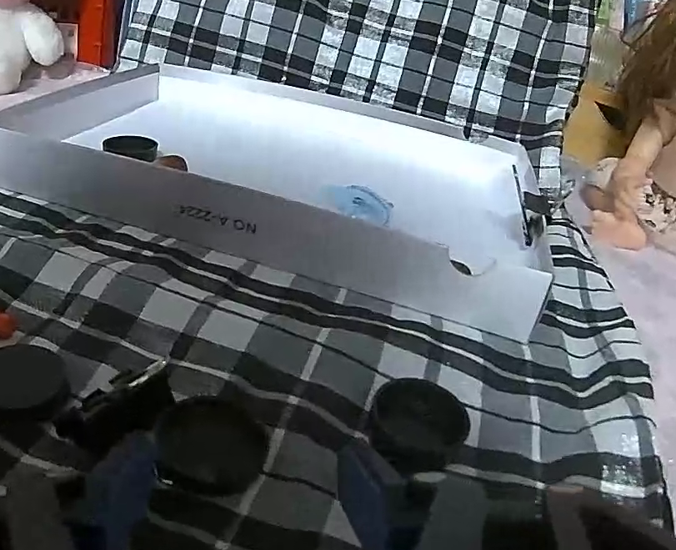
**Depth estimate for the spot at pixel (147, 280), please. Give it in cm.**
23.8 cm

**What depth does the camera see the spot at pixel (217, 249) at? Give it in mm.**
286 mm

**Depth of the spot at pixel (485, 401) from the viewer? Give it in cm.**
22.7 cm

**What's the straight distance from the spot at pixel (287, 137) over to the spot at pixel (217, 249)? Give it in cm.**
18.6 cm

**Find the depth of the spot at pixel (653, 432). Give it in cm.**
20.6 cm

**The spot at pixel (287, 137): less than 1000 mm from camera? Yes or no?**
Yes

